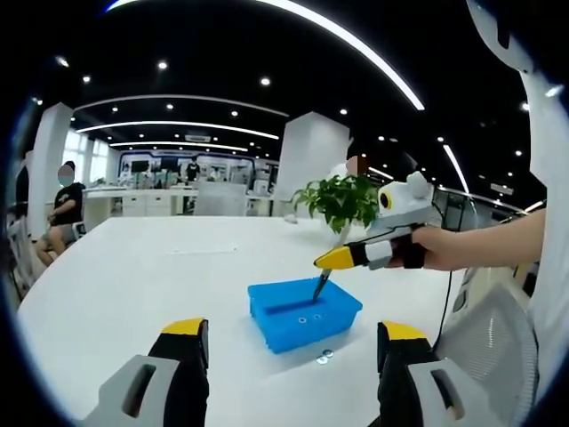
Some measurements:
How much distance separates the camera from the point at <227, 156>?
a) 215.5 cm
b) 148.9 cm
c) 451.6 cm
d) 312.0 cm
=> c) 451.6 cm
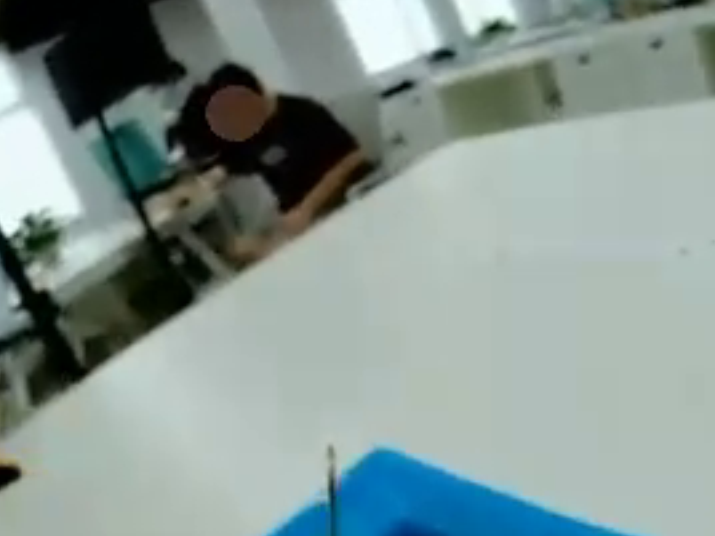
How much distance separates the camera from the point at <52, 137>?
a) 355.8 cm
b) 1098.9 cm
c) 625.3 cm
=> a) 355.8 cm
